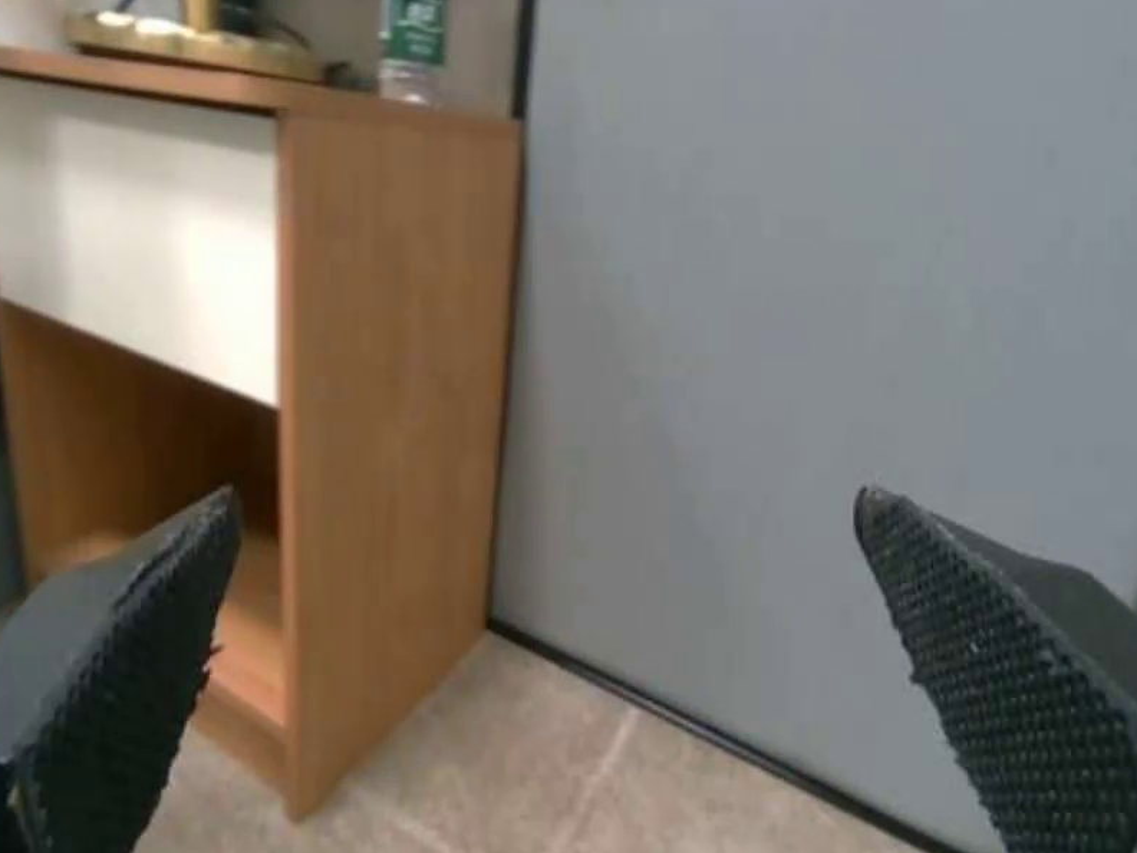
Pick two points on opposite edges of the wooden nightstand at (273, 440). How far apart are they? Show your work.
Physical size ≈ 51.3 cm
Endpoints: (7, 420), (499, 457)
Size in the image = √((499 - 7)² + (457 - 420)²) = 493 px
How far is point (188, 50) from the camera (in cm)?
59.1
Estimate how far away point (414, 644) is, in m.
0.725
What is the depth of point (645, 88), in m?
0.644
